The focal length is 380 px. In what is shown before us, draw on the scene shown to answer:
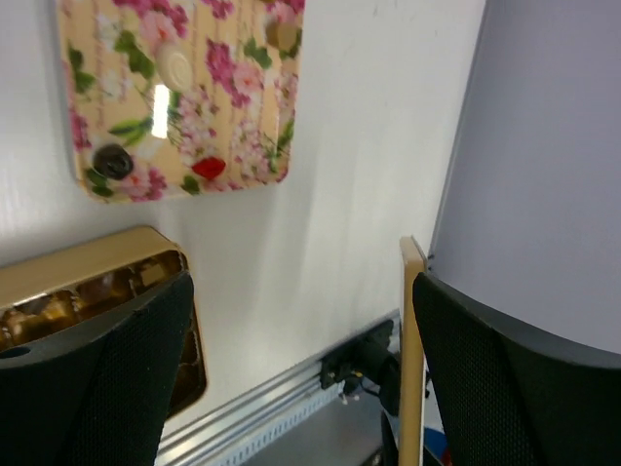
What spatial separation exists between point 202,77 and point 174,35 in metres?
0.04

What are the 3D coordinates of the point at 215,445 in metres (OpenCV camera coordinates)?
(-0.128, 0.287, 0.512)

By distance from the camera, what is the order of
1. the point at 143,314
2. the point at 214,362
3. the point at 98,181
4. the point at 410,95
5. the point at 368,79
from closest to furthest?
the point at 143,314 → the point at 98,181 → the point at 214,362 → the point at 368,79 → the point at 410,95

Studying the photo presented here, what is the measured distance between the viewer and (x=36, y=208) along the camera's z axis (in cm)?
28.1

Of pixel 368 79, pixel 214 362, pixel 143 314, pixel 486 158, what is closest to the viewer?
pixel 143 314

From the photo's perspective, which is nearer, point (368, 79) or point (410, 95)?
point (368, 79)

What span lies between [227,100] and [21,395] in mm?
338

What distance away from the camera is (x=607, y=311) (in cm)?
68.0

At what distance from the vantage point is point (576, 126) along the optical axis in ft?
2.17

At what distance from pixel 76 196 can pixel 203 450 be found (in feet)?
1.23

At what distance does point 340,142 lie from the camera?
496 millimetres

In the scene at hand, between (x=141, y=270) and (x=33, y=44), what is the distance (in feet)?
0.58

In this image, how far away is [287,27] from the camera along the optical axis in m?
0.37

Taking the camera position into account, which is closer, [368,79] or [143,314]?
[143,314]

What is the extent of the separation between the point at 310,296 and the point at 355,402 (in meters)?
0.35

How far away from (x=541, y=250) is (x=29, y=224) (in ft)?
2.63

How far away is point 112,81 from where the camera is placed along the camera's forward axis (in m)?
0.29

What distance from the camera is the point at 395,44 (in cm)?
51.1

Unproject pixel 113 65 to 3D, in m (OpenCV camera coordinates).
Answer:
(-0.147, -0.125, 0.284)

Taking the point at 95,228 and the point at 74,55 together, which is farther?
the point at 95,228

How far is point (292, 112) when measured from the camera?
405mm

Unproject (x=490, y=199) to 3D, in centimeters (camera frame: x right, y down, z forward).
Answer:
(37.3, -7.0, 78.8)

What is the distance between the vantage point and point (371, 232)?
0.62 metres
